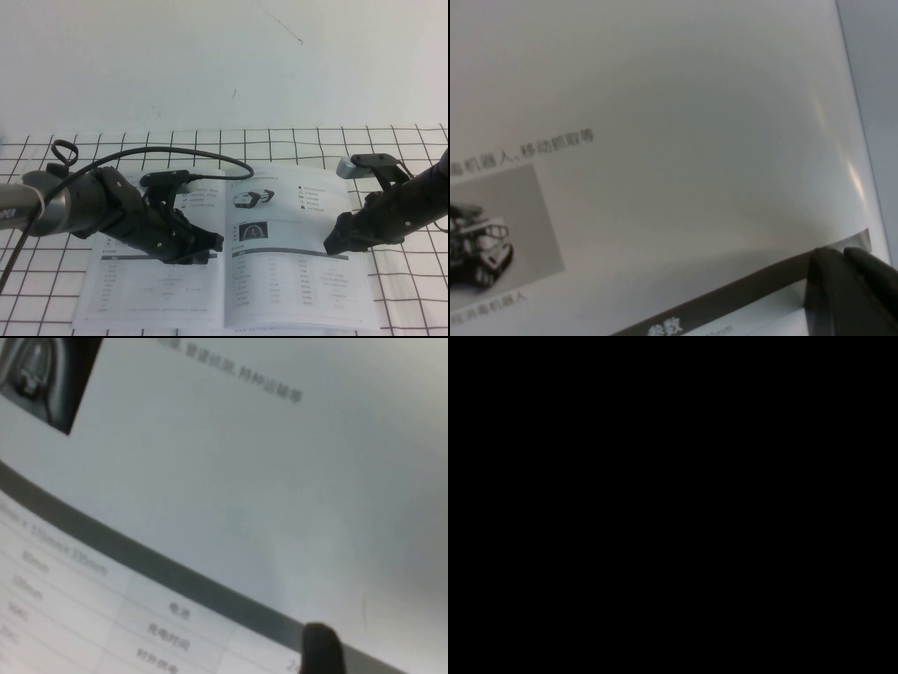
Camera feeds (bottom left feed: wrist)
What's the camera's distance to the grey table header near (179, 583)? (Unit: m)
0.153 meters
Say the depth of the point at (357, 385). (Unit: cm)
13.8 centimeters
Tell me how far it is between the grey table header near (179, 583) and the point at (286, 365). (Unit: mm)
67 millimeters
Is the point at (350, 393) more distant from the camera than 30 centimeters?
no
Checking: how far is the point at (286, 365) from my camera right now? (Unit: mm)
143 millimeters
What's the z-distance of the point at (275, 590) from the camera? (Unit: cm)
14.5 centimeters
